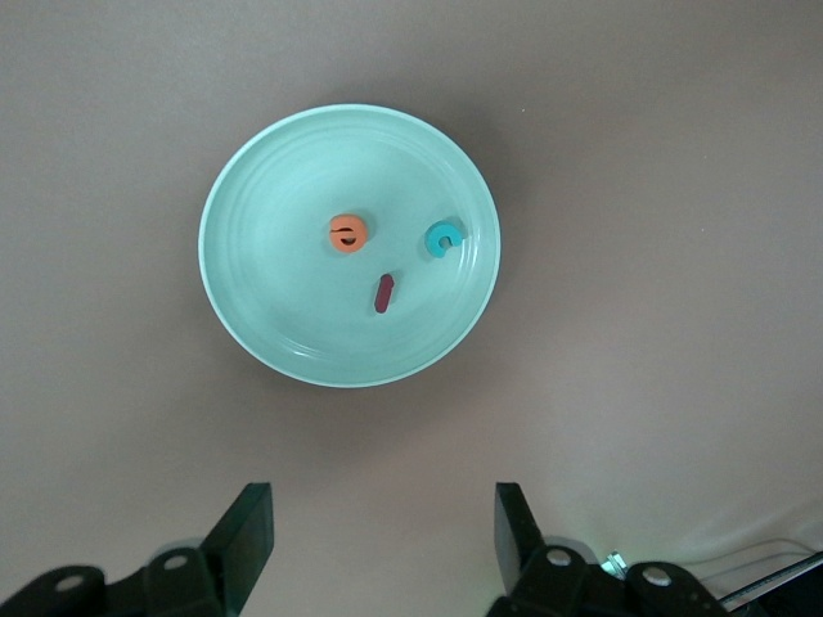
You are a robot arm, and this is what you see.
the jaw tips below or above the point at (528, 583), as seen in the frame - above
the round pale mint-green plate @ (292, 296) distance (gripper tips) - 22.1 centimetres
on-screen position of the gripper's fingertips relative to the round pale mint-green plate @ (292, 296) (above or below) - below
